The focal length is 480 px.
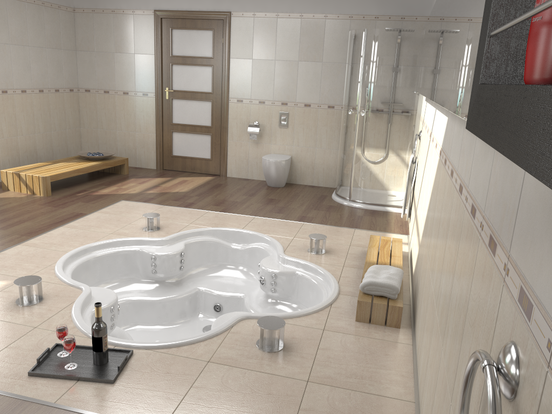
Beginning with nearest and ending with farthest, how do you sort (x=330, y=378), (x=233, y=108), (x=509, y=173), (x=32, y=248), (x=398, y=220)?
(x=509, y=173), (x=330, y=378), (x=32, y=248), (x=398, y=220), (x=233, y=108)

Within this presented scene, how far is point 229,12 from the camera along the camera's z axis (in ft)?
19.8

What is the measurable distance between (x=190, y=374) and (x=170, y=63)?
5084 millimetres

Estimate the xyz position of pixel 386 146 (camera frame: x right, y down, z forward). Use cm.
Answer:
(119, -65, 514)

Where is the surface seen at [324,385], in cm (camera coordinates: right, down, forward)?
(23, 83, 223)

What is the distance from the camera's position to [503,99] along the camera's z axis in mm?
511

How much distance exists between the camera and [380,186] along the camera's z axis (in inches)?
207

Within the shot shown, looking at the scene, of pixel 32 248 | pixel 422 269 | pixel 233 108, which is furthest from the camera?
pixel 233 108

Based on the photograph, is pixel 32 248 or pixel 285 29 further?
pixel 285 29

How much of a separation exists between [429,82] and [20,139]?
5.11 meters

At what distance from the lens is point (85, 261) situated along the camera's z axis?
367 centimetres

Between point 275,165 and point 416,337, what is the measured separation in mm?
3590

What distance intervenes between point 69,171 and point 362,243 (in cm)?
341

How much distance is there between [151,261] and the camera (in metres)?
3.89

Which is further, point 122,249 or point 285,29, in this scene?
point 285,29

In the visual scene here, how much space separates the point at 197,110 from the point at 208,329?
355cm

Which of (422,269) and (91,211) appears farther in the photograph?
(91,211)

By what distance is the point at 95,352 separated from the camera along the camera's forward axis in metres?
2.26

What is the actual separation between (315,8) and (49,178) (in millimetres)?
3654

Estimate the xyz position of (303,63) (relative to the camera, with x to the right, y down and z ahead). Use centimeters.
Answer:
(35, -180, 600)

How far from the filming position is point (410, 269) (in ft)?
12.0

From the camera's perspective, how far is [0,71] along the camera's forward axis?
5.48 m

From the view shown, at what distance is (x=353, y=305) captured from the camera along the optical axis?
304 cm
